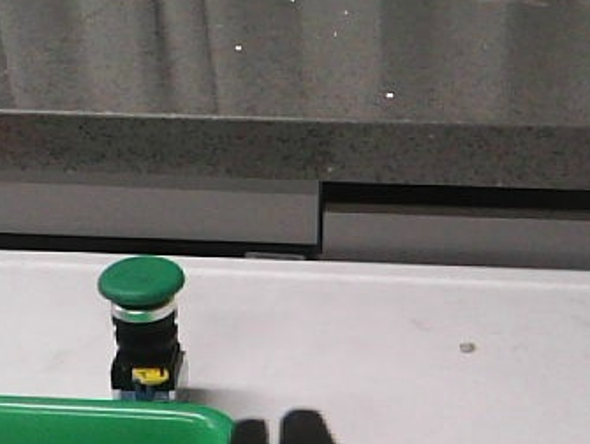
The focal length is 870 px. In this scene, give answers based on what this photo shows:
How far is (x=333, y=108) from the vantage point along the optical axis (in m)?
0.53

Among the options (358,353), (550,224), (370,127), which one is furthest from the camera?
(550,224)

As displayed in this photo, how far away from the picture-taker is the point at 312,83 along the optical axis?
575mm

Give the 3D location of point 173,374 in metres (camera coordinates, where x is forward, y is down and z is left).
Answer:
(0.393, 0.070, 0.055)

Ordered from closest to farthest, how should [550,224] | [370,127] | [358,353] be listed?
1. [358,353]
2. [370,127]
3. [550,224]

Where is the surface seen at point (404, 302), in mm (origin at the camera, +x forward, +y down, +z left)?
(513, 47, -64)

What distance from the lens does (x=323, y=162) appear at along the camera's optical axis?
520 mm

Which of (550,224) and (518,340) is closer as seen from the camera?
(518,340)

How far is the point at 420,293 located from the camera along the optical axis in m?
0.52

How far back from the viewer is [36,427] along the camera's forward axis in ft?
1.23

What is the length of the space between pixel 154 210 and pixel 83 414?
0.680ft

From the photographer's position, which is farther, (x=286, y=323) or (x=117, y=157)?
(x=117, y=157)

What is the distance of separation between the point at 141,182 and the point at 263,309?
0.12 m

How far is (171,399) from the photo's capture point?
1.302 feet

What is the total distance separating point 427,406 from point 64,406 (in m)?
0.17

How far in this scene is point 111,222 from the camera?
1.861ft

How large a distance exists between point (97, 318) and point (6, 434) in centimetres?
12.6

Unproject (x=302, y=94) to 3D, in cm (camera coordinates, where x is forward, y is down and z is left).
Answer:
(55.6, -8.1, -0.4)

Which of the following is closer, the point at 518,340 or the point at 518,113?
the point at 518,340

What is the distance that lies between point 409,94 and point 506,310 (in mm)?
150

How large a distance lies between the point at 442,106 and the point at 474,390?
0.599 ft

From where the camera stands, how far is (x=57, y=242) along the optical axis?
0.58 m

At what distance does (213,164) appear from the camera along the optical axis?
0.53 metres
